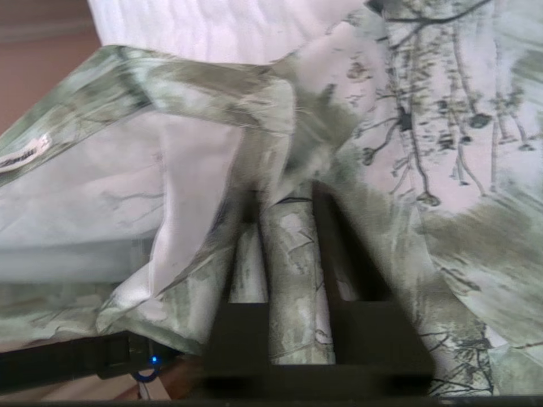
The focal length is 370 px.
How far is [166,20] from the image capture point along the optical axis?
1.544 ft

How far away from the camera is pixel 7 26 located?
47.13 inches

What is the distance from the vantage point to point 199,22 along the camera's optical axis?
15.85 inches

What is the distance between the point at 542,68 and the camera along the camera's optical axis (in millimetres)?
162

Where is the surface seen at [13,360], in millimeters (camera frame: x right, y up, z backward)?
(-340, -207, -464)

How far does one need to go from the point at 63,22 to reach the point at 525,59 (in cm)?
152.7

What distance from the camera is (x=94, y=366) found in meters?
0.528

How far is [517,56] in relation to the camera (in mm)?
169

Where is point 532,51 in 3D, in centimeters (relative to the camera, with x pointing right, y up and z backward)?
(11.4, 6.6, -16.2)

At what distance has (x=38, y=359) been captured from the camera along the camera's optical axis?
487 millimetres

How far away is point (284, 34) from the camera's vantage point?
289 mm

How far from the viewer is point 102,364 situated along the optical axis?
536 millimetres

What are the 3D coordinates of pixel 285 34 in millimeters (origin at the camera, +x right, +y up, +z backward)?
(11, 133, -287)
